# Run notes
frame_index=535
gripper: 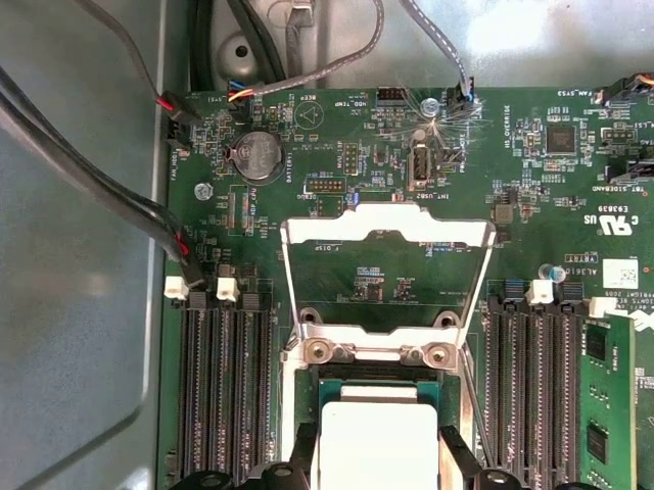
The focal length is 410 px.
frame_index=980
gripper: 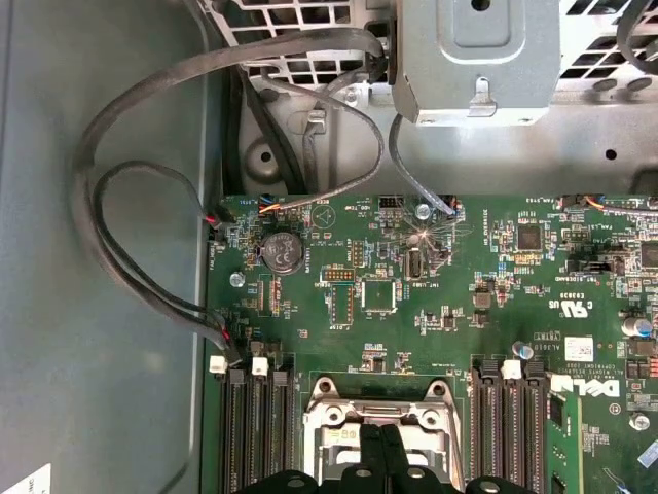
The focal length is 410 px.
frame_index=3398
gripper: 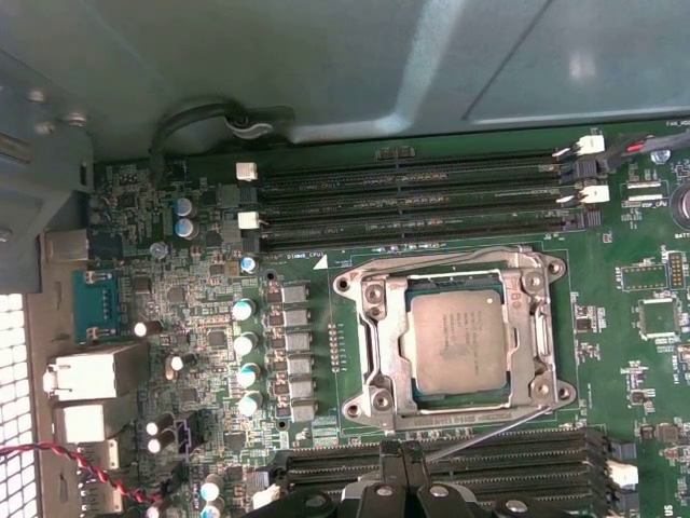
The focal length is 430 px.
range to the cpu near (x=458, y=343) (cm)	18.0
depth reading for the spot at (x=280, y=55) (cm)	12.3
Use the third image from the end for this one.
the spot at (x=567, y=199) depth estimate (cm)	16.5
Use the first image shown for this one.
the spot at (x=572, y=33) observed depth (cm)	18.7
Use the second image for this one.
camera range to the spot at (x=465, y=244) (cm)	20.1
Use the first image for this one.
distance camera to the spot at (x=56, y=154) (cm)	9.2
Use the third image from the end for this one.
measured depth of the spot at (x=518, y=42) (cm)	18.8
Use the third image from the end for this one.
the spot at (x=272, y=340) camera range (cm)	16.9
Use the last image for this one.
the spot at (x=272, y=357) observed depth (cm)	18.8
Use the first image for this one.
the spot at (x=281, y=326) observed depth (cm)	17.0
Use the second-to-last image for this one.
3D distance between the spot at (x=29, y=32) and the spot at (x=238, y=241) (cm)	12.1
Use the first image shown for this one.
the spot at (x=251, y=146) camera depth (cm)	16.5
